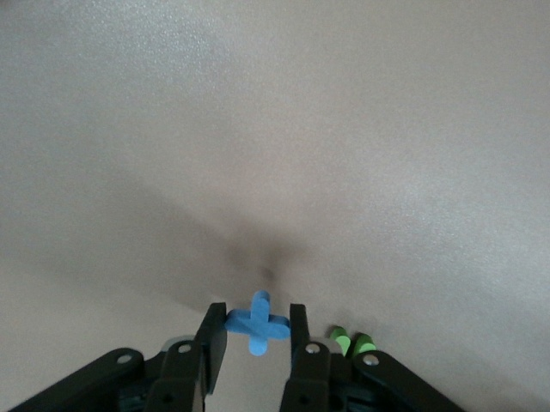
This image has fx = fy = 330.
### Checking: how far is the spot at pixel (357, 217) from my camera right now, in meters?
0.166 m

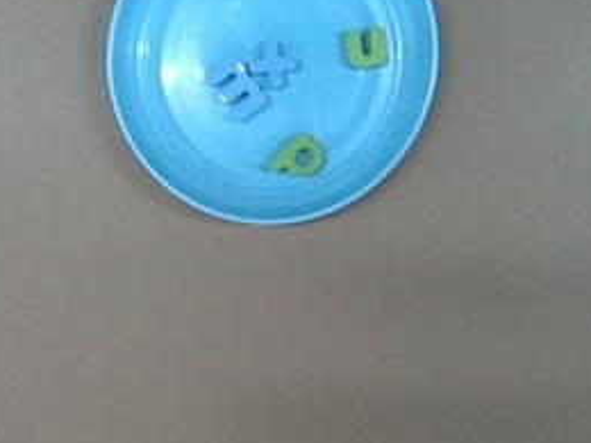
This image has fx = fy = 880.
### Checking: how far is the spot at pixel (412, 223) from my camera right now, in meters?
0.592 m

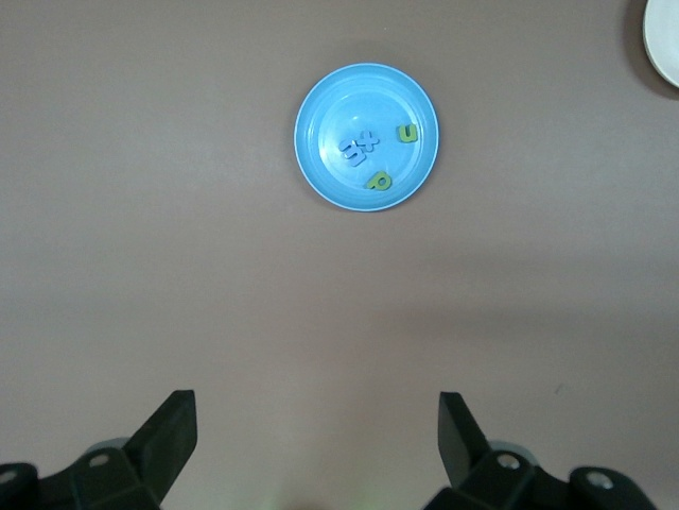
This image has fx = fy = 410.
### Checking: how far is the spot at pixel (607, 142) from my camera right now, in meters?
0.582 m

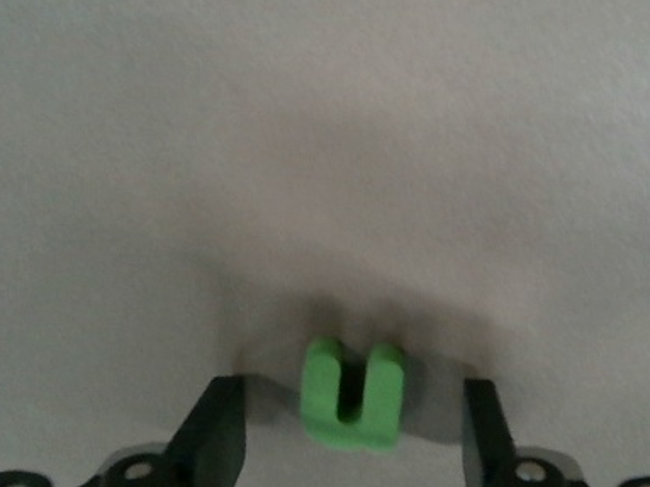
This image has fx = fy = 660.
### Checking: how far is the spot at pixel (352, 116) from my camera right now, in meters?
0.141 m

